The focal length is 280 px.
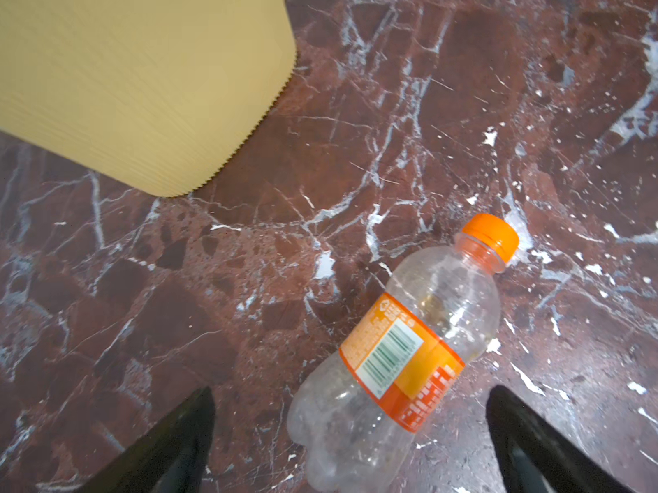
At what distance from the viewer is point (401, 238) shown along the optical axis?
202 millimetres

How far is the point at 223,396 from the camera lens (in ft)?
0.68

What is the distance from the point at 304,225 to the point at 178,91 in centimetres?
11.3

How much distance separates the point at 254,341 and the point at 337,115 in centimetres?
18.4

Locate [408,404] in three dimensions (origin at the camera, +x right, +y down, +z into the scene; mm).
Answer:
(38, 69, 127)

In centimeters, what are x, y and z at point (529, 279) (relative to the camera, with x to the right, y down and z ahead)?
(13.5, 2.1, 17.5)

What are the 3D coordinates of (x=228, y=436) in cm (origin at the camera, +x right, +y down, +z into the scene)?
(-6.9, 12.3, 20.0)

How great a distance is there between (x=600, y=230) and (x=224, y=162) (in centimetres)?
29.0

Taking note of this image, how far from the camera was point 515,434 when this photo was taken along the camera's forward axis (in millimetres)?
74

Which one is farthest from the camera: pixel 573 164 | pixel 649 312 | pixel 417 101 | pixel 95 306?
pixel 95 306

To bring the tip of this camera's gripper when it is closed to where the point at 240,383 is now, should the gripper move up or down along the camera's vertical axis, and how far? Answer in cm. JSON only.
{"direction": "down", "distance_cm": 4.1}

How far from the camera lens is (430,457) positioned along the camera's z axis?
0.548ft

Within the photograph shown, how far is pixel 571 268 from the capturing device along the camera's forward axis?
0.561 feet

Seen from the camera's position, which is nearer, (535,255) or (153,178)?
(535,255)

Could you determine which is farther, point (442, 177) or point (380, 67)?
point (380, 67)

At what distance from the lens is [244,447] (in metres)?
0.20

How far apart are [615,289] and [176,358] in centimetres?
30.9

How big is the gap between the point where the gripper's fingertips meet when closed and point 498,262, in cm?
10.8

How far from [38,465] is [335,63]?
0.38 meters

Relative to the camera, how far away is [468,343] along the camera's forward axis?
130mm

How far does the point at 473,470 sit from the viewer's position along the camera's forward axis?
6.31 inches

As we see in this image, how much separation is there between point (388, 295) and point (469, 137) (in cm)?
14.2

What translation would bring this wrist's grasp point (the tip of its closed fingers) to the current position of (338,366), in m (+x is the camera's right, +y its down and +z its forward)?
(-0.002, 0.008, 0.052)

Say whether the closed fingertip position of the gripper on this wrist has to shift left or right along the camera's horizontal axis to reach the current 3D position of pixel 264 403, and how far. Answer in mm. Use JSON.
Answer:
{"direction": "left", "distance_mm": 51}

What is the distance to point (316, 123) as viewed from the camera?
24.1 centimetres

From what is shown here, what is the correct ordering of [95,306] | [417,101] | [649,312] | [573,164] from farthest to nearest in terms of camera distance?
[95,306] > [417,101] > [573,164] > [649,312]
